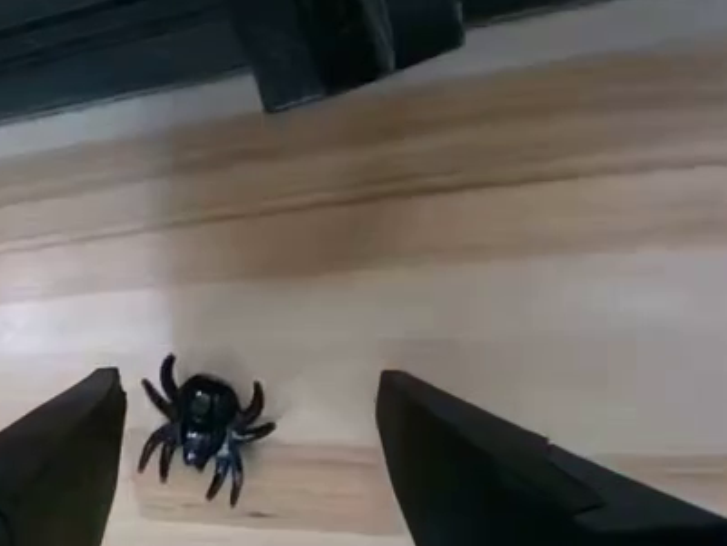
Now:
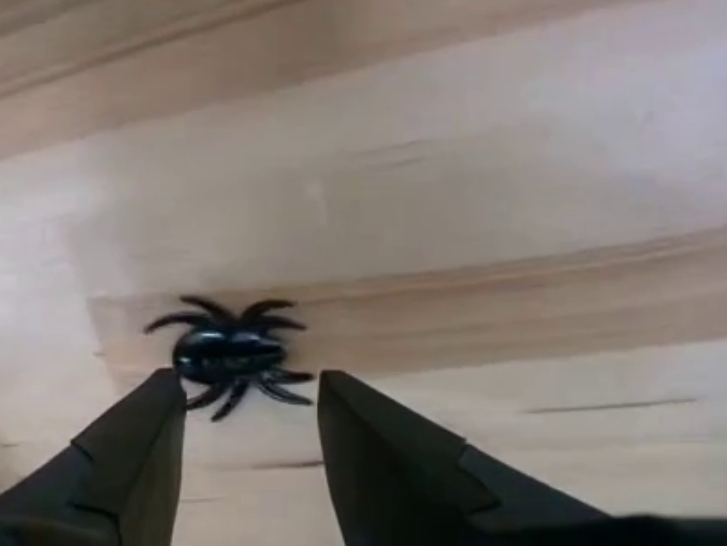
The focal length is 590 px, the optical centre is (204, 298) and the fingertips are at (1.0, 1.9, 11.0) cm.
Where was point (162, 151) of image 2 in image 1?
[210, 311]
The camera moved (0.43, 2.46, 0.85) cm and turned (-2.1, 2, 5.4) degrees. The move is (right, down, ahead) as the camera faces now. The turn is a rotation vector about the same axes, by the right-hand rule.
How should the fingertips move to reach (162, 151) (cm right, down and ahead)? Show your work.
In image 1: (210, 311)
Lens distortion: small
Without the rotation = (210, 311) rotated by (2.1, -2, -5.4) degrees = (190, 290)
Disparity in y = 290 - 151 = 139 px
Pixels from centre = 290 - 298 = -8 px
Depth = (focal length · move down - pixels from centre · move ahead) / disparity = (590 · 2.46 - (-8) · 0.85) / 139 = (1451.4 - (-6.8)) / 139 = 1458.2 / 139 = 10.5 cm
Right of the camera = (x - centre x) · depth / focal length = (162 - 204) · 10.5 / 590 = -0.7 cm
Down from the camera = (y - centre y) · depth / focal length = (151 - 298) · 10.5 / 590 = -2.6 cm
Offset = (right, down, depth) - fingertips = (-0.7, -2.6, 10.5) - (1.0, 1.9, 11.0) = (-1.7, -4.5, -0.5) cm
Is that point where the fingertips would close? no
